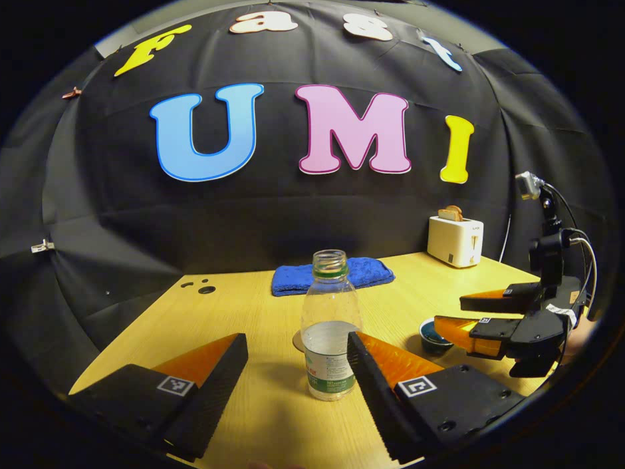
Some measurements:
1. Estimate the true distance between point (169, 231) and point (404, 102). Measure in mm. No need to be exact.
878 mm.
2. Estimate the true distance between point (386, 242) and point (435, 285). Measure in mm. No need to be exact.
262 mm.
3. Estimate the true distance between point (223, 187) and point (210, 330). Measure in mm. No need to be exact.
400 mm.
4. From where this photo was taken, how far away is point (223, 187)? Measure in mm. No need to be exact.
524 mm.
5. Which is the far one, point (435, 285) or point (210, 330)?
Point (435, 285).
